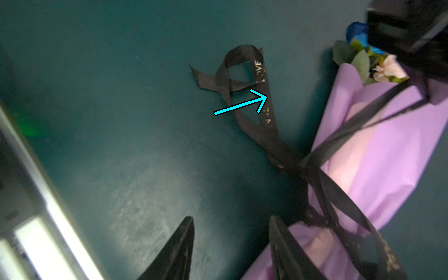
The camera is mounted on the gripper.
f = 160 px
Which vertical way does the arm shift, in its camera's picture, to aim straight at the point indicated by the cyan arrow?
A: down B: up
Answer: B
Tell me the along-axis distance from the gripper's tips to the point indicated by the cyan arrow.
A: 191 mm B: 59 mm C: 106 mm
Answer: A
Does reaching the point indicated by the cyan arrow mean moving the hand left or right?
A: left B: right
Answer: B
